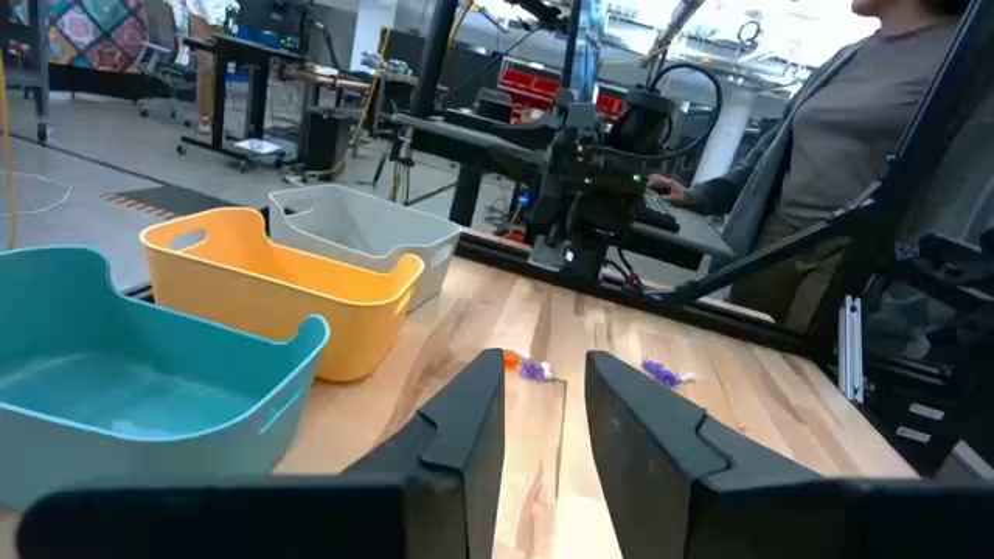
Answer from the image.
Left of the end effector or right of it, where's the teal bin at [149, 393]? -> left
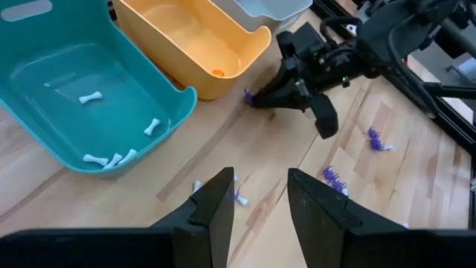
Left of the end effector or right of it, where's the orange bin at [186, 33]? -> left
